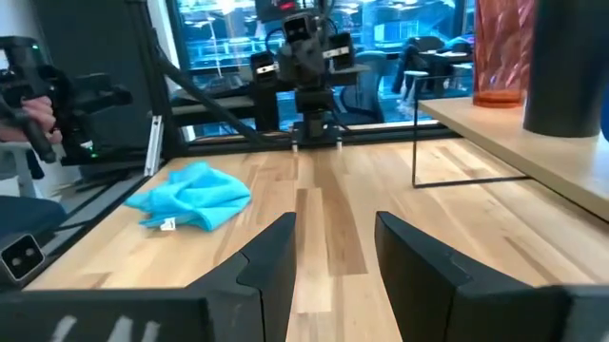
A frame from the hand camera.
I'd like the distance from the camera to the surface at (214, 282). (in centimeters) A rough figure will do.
6 cm

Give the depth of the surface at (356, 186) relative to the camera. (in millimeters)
556 mm

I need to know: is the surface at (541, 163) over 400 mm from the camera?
nope

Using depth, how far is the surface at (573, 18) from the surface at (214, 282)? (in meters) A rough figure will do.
0.33 m

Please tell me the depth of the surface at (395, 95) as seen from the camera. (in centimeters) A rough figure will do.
342 cm

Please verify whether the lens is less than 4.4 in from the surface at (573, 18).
nope

